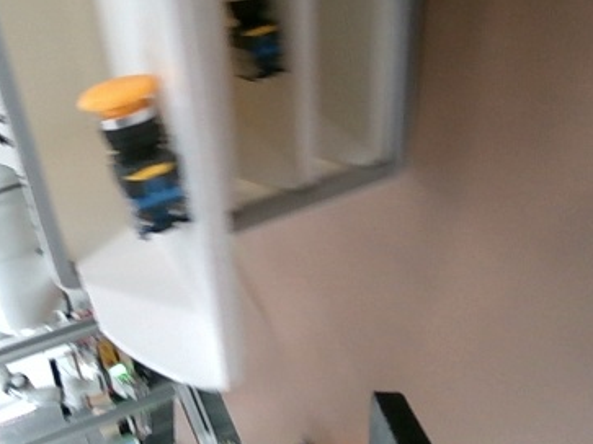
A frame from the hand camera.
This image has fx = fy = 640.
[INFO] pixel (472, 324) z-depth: 51.3 cm
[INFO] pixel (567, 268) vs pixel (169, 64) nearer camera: Pixel (169, 64)
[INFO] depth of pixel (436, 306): 55.1 cm
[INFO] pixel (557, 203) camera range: 39.7 cm
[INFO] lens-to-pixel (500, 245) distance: 45.4 cm
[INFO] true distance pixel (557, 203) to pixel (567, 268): 4.2 cm
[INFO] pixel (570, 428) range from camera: 45.1 cm
